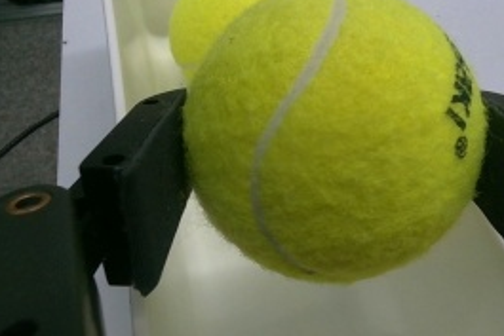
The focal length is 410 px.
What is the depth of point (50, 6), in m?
1.223
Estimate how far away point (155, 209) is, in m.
0.084
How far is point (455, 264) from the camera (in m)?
0.137
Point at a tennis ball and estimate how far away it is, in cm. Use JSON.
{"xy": [337, 120], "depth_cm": 7.6}
